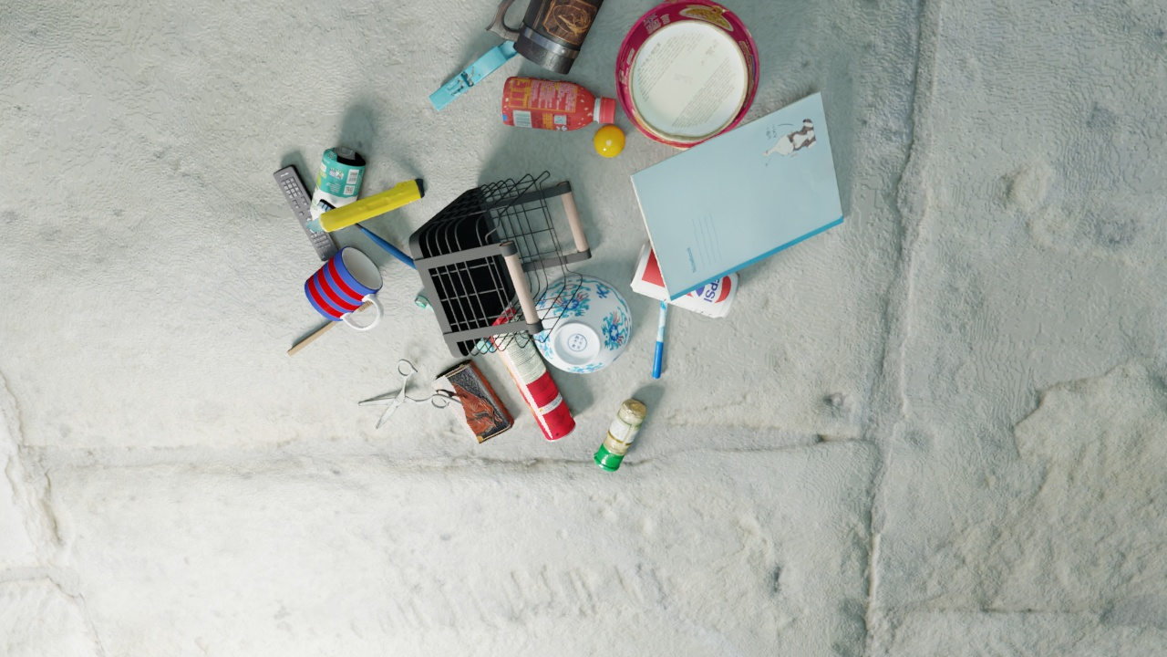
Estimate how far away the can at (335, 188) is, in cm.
110.8
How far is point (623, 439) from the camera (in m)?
1.210
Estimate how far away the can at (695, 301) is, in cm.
110.7
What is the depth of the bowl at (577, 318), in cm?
115.1
